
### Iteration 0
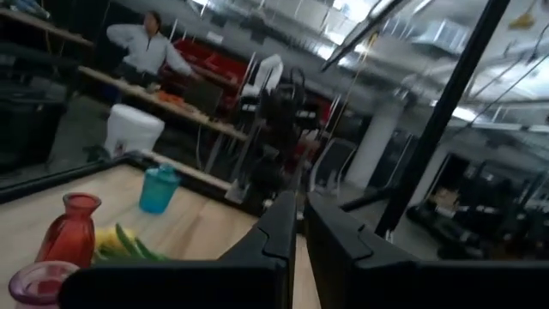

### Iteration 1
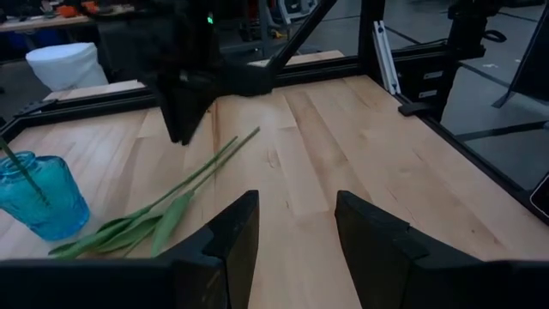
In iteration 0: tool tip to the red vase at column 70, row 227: 0.32 m
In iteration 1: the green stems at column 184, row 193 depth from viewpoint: 0.36 m
